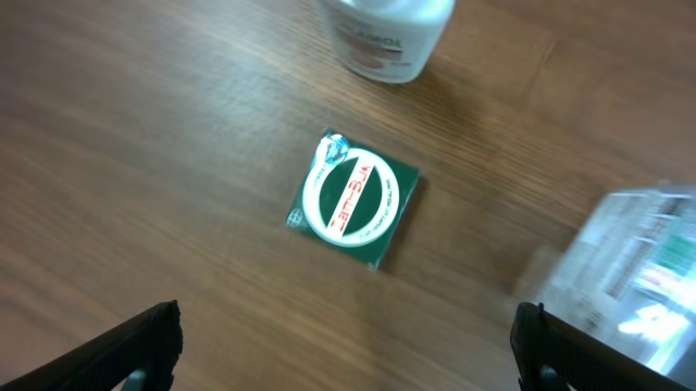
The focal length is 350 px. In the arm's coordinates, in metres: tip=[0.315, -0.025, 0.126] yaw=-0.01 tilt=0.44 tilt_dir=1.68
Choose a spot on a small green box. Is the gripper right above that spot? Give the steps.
Small green box: pixel (357, 199)
Where the gripper would land: (357, 250)
Gap right in the image ≈ 0.000 m
Gap up in the image ≈ 0.029 m
Image right, in the arm's axes = (cos(yaw), sin(yaw)) = (cos(-0.01), sin(-0.01)) = (1.000, -0.010)
Image up, in the arm's axes = (-sin(yaw), cos(yaw)) = (0.010, 1.000)
Move = gap right × image right + gap up × image up = 0.000 × (1.000, -0.010) + 0.029 × (0.010, 1.000) = (0.000, 0.029) m
New position = tip + move = (0.315, -0.025) + (0.000, 0.029) = (0.315, 0.004) m
Distance to move = √(0.000² + 0.029²) = 0.029 m
Lined up (within 0.02 m)? 0.029 ≥ 0.02, so no
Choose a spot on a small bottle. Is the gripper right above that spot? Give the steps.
Small bottle: pixel (386, 33)
Where the gripper would land: (357, 250)
Gap right in the image ≈ 0.013 m
Gap up in the image ≈ 0.101 m
Image right, in the arm's axes = (cos(yaw), sin(yaw)) = (cos(-0.01), sin(-0.01)) = (1.000, -0.010)
Image up, in the arm's axes = (-sin(yaw), cos(yaw)) = (0.010, 1.000)
Move = gap right × image right + gap up × image up = 0.013 × (1.000, -0.010) + 0.101 × (0.010, 1.000) = (0.014, 0.101) m
New position = tip + move = (0.315, -0.025) + (0.014, 0.101) = (0.329, 0.076) m
Distance to move = √(0.014² + 0.101²) = 0.102 m
Lined up (within 0.02 m)? 0.102 ≥ 0.02, so no
